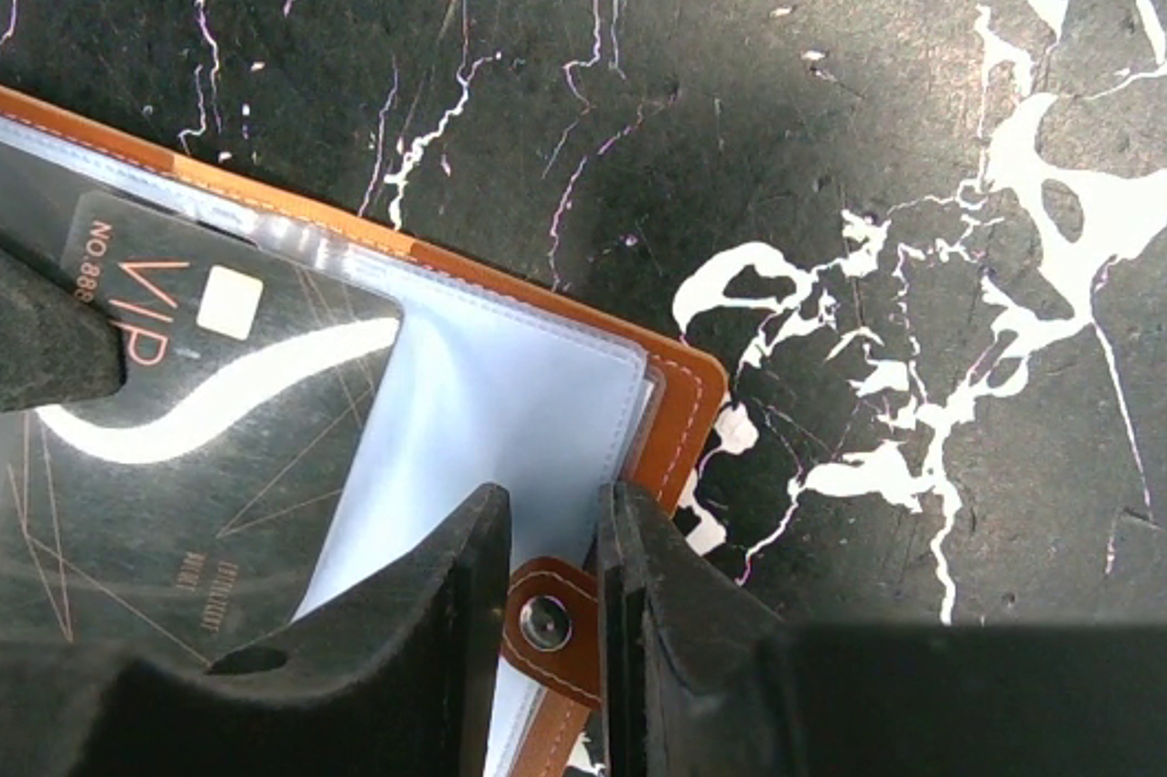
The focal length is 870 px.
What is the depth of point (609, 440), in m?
0.146
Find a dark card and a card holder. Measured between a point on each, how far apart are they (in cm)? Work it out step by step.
Dark card: at (168, 504), depth: about 15.8 cm
Card holder: at (526, 391), depth: about 14.7 cm
Gap in the image plane: about 7.0 cm
Depth gap = 15.8 - 14.7 = 1.1 cm
Distance = sqrt(gap in the image plane^2 + depth gap^2) = sqrt(7.0^2 + 1.1^2) = 7.1 cm
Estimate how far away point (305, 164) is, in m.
0.149
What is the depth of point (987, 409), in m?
0.137
